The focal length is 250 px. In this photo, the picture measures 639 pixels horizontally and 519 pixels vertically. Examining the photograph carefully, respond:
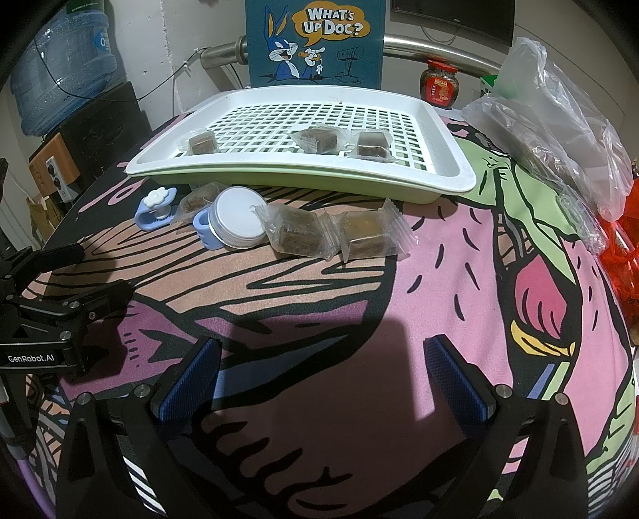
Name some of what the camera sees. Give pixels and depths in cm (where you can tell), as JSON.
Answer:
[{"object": "jar", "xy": [439, 84], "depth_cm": 33.8}, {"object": "white round lid", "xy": [239, 223], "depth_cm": 13.5}, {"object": "water bottle", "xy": [60, 68]}, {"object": "white slotted tray", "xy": [451, 171]}, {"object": "white flower", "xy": [155, 197], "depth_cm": 15.2}]

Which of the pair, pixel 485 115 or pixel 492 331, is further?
pixel 485 115

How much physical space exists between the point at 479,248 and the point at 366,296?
0.094 meters

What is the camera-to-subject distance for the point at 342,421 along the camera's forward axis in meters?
0.091

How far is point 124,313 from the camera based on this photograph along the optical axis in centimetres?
12.1

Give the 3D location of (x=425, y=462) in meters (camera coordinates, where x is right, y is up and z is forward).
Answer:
(0.046, -0.086, 0.076)

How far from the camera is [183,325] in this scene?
0.119 metres

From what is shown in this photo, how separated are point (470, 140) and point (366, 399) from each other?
35.4 centimetres

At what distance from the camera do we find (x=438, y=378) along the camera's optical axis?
92mm

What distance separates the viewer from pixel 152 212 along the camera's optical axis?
15.8cm

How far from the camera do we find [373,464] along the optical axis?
0.078 m

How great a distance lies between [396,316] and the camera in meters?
0.122

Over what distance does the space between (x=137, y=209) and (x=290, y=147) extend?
0.163m

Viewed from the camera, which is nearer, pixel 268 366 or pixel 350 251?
pixel 268 366

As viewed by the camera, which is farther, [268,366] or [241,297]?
[241,297]

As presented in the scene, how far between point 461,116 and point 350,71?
0.212 m

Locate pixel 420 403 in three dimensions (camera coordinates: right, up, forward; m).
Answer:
(0.046, -0.062, 0.094)

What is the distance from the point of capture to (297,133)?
0.186 meters
